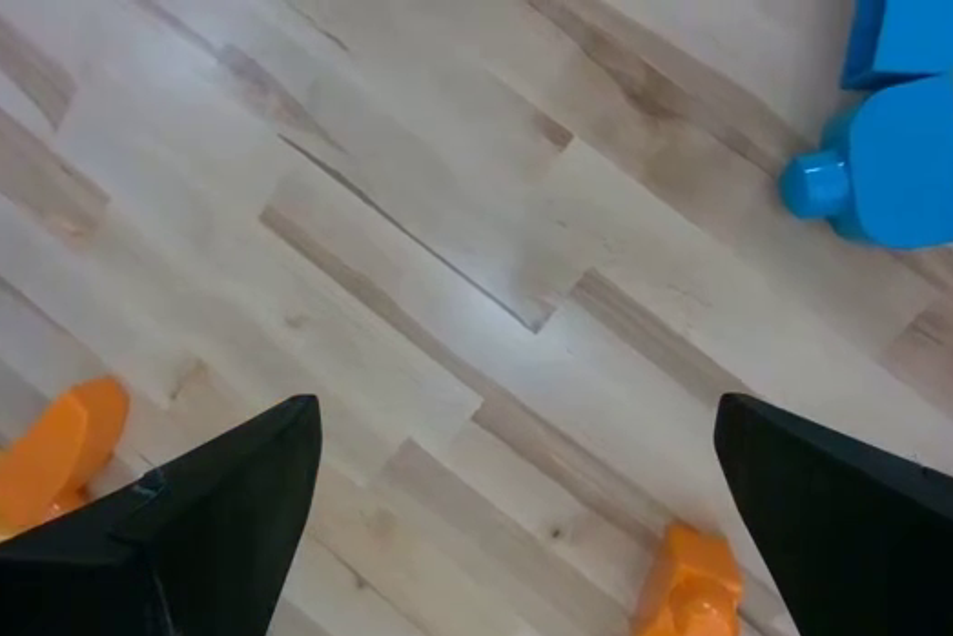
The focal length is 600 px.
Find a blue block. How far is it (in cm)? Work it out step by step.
Position in the image: (877, 183)
Endpoints: (864, 100), (877, 245)
Span in pixels = √((877 − 864)² + (245 − 100)²) = 146 px
Actual span ≈ 5.6 cm
Distance from the camera = focal length × actual span / span in pixels = 600 × 5.6 / 146 = 23.0 cm
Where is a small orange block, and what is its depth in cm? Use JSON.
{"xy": [691, 593], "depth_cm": 25.9}
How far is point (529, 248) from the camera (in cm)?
29.2
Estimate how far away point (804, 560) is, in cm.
8.4
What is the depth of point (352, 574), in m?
0.343
